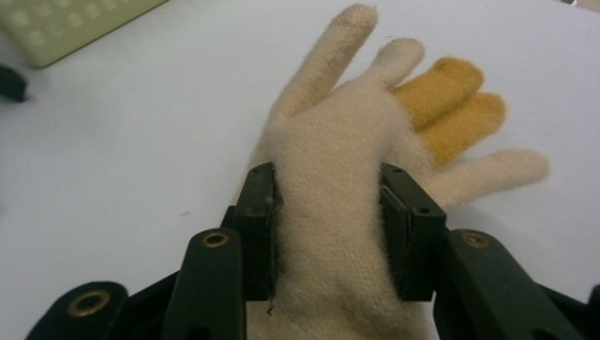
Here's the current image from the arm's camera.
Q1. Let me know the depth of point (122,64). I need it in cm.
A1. Roughly 24.2 cm.

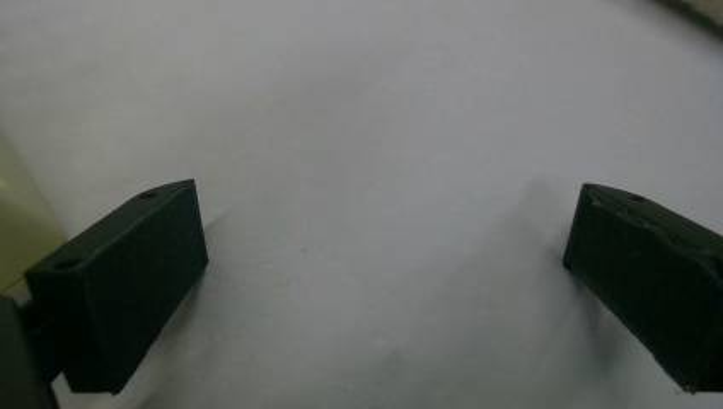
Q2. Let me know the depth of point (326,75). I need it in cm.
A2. Roughly 12.2 cm.

